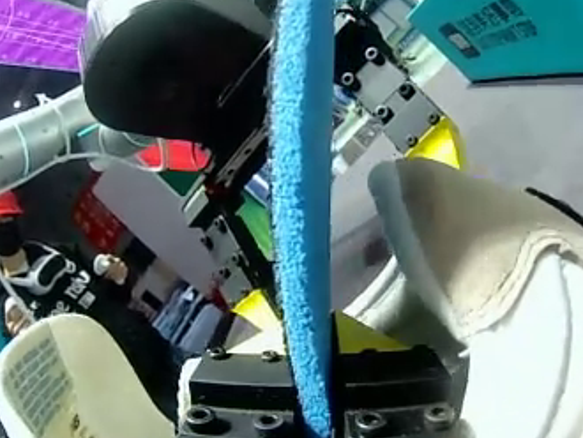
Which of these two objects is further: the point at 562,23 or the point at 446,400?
the point at 562,23

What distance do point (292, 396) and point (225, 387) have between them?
1.5 cm

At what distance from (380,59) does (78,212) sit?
21.816 feet

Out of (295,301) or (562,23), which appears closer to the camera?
(295,301)

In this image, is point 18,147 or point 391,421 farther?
point 18,147

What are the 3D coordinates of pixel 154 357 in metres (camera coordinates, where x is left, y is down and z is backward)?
(0.477, 0.488, -1.183)

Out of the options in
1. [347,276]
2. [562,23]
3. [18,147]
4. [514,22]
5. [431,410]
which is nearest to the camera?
[431,410]

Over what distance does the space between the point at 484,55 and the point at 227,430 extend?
44.6 cm

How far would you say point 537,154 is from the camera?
23.4 centimetres

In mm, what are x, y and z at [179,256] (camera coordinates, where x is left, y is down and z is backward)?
(1653, 577, -5357)

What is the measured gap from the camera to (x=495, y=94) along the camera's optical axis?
388 millimetres

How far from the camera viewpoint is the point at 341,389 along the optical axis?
0.261 feet

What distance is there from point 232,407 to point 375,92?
11.6 cm

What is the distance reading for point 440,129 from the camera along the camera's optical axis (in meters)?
0.119

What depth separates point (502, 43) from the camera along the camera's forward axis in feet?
0.994

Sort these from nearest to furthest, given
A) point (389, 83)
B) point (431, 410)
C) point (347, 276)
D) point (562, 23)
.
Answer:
point (431, 410) → point (389, 83) → point (562, 23) → point (347, 276)

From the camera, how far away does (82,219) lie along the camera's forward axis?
5676mm

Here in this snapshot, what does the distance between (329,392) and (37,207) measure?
714.2 centimetres

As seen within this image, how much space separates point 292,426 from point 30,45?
24.230ft

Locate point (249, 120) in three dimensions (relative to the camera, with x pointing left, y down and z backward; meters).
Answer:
(0.020, -0.047, -0.176)

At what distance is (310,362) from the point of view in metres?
0.076

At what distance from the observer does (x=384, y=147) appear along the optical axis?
72.7 cm

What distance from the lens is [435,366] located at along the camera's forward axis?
0.079m
